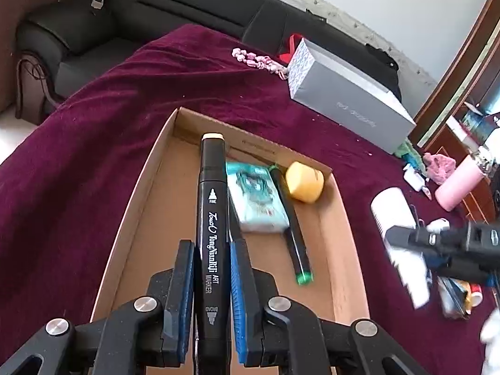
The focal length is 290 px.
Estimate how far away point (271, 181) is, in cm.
29.3
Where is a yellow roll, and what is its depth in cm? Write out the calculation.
Position in the image: (304, 181)
Edges: (284, 176), (322, 190)
Apparent size = sqrt((322 - 284)**2 + (190 - 176)**2) = 40 px
Real size ~ 4.4 cm
Depth = focal length * real size / apparent size = 290 * 4.4 / 40 = 31.9 cm
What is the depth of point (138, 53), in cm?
42.2
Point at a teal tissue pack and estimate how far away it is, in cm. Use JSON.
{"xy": [257, 202], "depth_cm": 25.6}
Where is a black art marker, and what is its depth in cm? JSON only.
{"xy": [211, 235], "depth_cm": 11.9}
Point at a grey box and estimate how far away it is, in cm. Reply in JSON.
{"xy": [352, 99], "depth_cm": 49.8}
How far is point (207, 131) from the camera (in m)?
0.302
